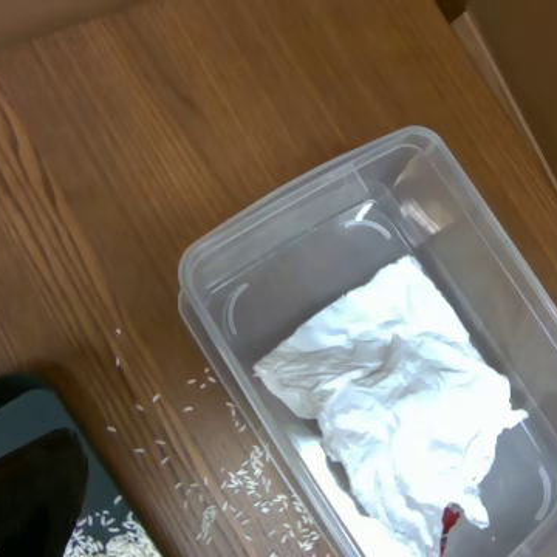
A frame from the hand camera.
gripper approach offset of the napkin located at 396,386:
199 millimetres
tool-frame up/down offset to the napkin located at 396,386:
down by 137 millimetres
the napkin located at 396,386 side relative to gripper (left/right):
right
